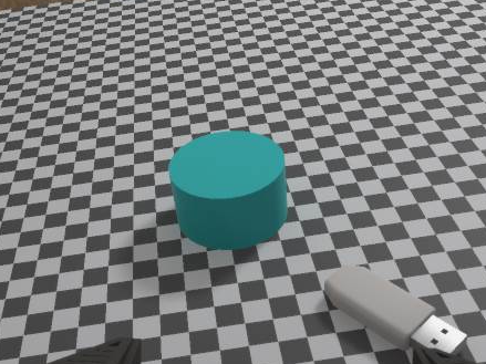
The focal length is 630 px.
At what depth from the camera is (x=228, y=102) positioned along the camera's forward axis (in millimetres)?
327

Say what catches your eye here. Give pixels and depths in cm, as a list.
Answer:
- plug [391, 311]: 19.7 cm
- cap [229, 189]: 22.6 cm

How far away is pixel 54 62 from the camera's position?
385 millimetres

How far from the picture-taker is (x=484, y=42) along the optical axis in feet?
1.166

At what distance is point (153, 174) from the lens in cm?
28.1

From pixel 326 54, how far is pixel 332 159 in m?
0.103

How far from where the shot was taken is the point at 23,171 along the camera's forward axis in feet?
0.955

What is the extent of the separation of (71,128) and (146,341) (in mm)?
150

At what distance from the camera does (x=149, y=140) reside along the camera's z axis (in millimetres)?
304

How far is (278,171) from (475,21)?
21.2cm

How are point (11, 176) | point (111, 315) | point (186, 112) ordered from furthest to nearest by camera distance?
1. point (186, 112)
2. point (11, 176)
3. point (111, 315)

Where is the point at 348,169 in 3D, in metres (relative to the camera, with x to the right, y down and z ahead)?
(0.045, -0.005, 0.272)

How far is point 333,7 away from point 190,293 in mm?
259

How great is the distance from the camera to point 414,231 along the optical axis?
237 mm

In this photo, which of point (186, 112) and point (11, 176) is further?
point (186, 112)

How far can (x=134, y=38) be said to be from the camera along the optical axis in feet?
1.326

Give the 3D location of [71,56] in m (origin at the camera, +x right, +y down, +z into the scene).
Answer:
(-0.107, -0.078, 0.390)
